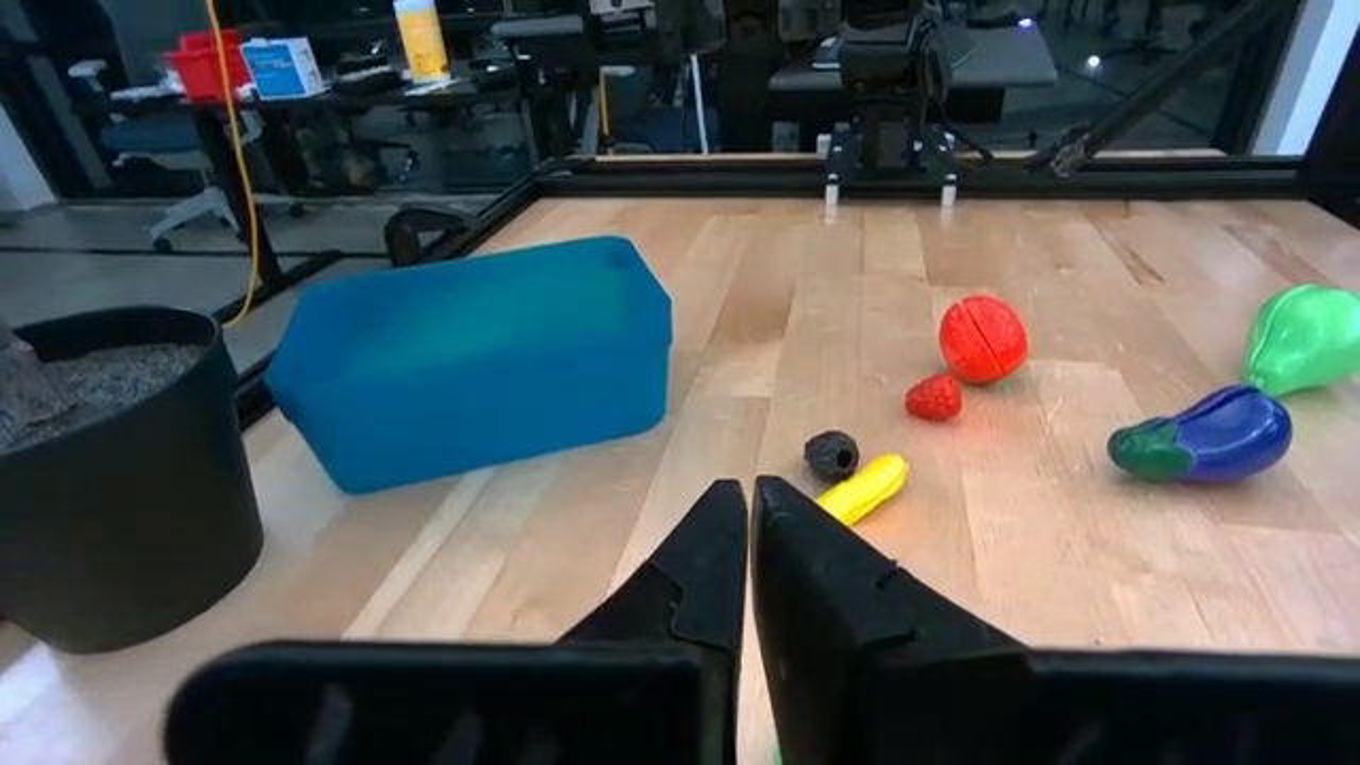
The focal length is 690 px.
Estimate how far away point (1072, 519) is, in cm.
28.3
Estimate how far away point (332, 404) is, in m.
0.289
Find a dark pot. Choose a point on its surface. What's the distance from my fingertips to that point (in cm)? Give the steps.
Where the fingertips would meet: at (749, 509), depth ≈ 11.0 cm
Dark pot: at (130, 513), depth ≈ 23.4 cm
Forward = object depth − fingertip depth = 23.4 − 11.0 = 12.4 cm
Right of the fingertips ≈ -20.1 cm
Down from the fingertips ≈ 2.4 cm
Distance = √(forward² + right² + down²) = √(12.4² + (-20.1)² + 2.4²) = 23.7 cm
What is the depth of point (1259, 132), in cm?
283.4
